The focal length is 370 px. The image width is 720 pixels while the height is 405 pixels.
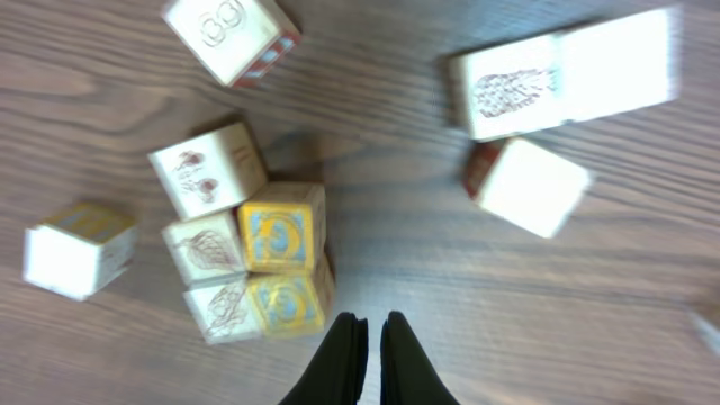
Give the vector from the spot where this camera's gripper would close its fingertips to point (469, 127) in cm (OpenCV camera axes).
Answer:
(4.1, -6.2, 3.9)

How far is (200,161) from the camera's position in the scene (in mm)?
146

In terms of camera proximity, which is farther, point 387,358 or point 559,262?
point 559,262

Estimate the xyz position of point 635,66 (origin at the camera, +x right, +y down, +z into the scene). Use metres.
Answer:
(0.091, -0.045, 0.120)

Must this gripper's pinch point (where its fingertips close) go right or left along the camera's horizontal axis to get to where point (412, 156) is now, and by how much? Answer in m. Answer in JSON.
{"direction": "right", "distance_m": 0.024}

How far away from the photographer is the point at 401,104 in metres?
0.161

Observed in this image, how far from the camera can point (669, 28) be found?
5.57 inches

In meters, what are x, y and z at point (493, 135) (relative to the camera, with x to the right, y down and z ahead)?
(0.048, -0.025, 0.133)

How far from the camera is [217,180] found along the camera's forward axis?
0.148m

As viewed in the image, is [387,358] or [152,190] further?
[152,190]

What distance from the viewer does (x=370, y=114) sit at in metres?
0.163

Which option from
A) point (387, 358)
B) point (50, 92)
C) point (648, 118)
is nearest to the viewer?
point (387, 358)

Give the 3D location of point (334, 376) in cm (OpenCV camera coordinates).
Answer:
(-0.5, 3.0, 6.2)

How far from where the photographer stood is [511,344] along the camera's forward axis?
19.9 cm

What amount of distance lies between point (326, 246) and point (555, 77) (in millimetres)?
125

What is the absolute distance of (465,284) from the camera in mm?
189

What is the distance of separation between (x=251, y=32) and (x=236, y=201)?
6.5 centimetres

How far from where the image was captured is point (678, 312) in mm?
183

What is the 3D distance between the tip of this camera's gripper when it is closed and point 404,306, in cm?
10.7

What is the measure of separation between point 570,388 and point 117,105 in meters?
0.283

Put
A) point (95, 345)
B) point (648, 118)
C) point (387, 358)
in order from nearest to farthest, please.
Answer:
point (387, 358) → point (648, 118) → point (95, 345)

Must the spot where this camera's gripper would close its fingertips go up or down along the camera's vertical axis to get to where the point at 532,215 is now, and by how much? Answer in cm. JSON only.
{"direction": "up", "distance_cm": 2.9}

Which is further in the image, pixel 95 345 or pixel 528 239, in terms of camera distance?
pixel 95 345

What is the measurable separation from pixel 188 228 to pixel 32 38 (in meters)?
0.115

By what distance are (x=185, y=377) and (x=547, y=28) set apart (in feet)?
0.894

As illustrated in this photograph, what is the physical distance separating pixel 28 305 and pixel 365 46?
9.86 inches

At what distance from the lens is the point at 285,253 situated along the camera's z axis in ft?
0.518
